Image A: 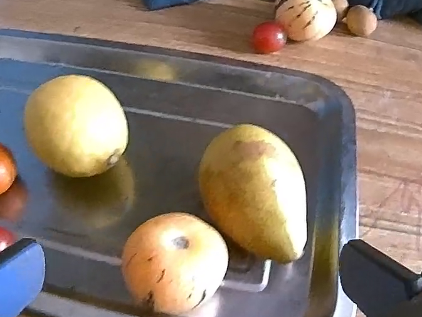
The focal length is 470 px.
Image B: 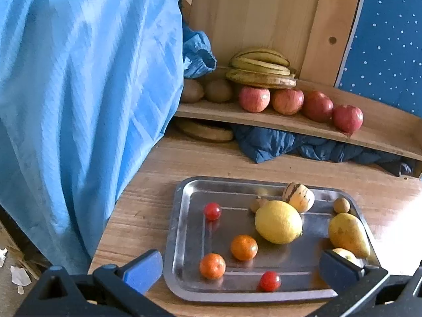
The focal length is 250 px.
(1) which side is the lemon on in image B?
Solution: right
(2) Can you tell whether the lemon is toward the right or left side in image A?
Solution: left
